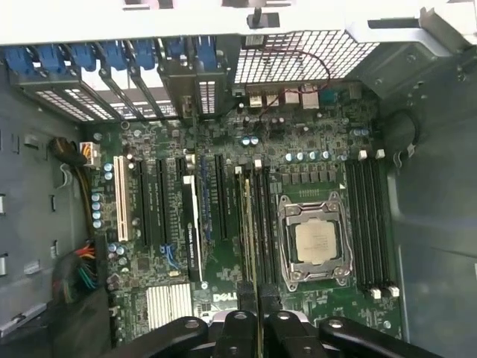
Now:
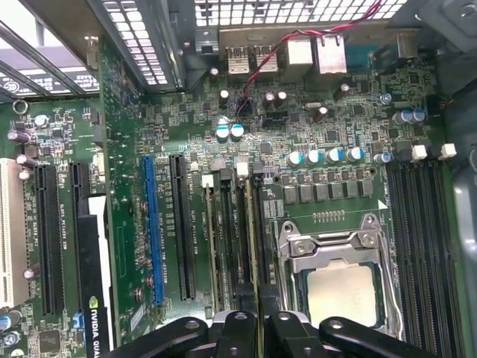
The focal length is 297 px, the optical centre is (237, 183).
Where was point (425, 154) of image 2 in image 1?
[366, 156]
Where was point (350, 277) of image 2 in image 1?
[321, 228]
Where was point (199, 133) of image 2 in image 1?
[231, 141]
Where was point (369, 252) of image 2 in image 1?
[332, 214]
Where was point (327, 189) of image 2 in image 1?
[308, 176]
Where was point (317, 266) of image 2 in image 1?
[301, 221]
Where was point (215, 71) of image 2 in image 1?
[241, 105]
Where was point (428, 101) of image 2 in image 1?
[372, 122]
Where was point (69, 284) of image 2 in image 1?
[154, 230]
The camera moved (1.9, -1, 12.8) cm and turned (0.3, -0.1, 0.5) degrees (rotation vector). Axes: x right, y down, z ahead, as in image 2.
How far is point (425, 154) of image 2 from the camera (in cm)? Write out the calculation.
In image 1: (366, 156)
Lens distortion: small
Without the rotation = (366, 156) rotated by (-0.3, 0.1, -0.5) degrees = (366, 156)
Parallax in x = 366 - 425 = -59 px
Pixels from centre = 366 - 237 = 129 px
Depth = (focal length * move right - pixels from centre * move ahead) / parallax = (297 * 1.9 - 129 * 12.8) / (-59) = (564.3 - 1651.2) / (-59) = -1086.9 / (-59) = 18.4 cm
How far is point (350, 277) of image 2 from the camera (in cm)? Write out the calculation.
In image 1: (321, 228)
Lens distortion: small
Without the rotation = (321, 228) rotated by (-0.3, 0.1, -0.5) degrees = (322, 229)
Parallax in y = 229 - 277 = -48 px
Pixels from centre = 229 - 183 = 46 px
Depth = (focal length * move down - pixels from centre * move ahead) / parallax = (297 * (-1) - 46 * 12.8) / (-48) = (-297 - 588.8) / (-48) = -885.8 / (-48) = 18.5 cm
